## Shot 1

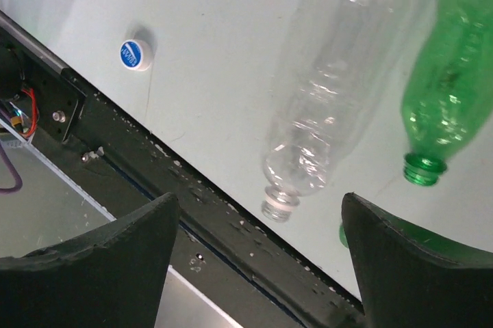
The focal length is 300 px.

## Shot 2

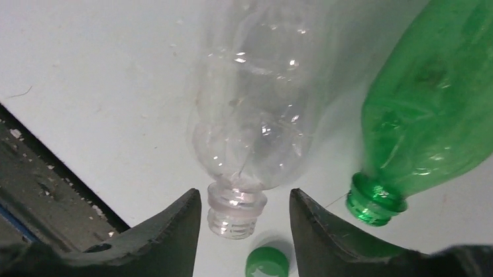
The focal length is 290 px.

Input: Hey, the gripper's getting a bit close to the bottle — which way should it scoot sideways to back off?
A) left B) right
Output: A
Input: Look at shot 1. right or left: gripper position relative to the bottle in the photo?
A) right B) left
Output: B
